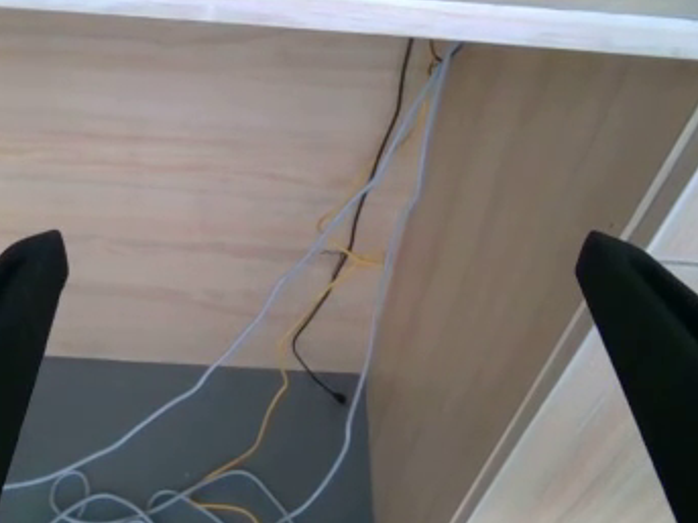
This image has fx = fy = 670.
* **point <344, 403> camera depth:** 126.0 cm
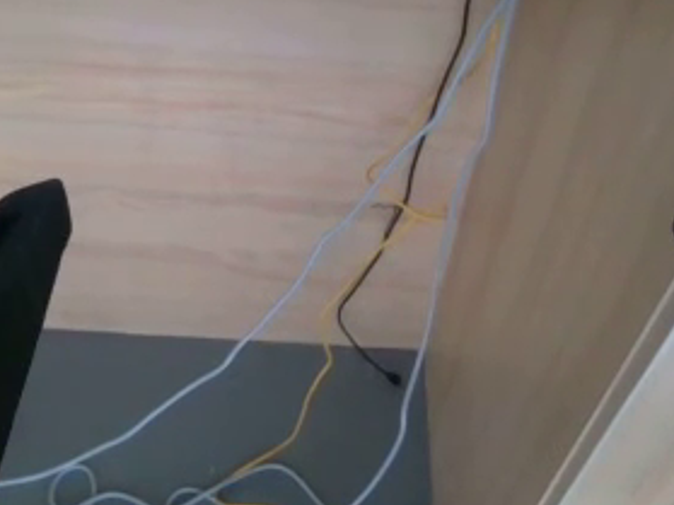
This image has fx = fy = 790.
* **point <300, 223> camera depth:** 111.6 cm
